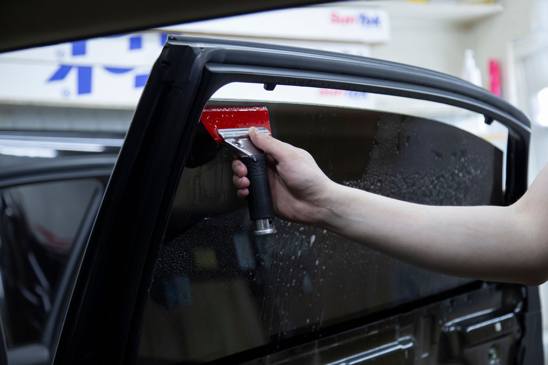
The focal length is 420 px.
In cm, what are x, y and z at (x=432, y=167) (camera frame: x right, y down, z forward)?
(27, -3, 71)

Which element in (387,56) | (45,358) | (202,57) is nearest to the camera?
(202,57)

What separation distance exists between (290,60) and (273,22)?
176cm

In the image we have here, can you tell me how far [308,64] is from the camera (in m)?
0.51

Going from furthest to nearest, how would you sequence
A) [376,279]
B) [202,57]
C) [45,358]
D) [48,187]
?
[48,187] > [45,358] > [376,279] > [202,57]

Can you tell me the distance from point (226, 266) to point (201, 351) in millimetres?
111

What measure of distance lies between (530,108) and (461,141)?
2317mm

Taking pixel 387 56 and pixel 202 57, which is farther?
pixel 387 56

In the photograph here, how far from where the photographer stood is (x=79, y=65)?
1870 mm

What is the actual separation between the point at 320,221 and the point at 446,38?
2.61 m

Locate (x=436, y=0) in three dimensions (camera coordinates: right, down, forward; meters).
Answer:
(1.00, -1.12, 2.57)

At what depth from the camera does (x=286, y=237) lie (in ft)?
1.97

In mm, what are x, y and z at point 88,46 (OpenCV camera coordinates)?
(-841, -617, 1889)

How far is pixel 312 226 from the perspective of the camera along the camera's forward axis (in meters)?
0.62

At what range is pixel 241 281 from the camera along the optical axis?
55 centimetres

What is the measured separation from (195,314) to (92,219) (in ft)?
4.36

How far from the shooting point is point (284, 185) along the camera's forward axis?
2.05ft

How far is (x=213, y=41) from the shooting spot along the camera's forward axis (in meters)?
0.46

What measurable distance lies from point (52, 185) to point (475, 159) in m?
1.57

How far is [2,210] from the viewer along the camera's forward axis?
164 centimetres

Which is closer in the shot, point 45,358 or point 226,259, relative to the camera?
point 226,259

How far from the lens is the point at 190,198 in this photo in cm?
50

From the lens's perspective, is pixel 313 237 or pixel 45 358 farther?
pixel 45 358
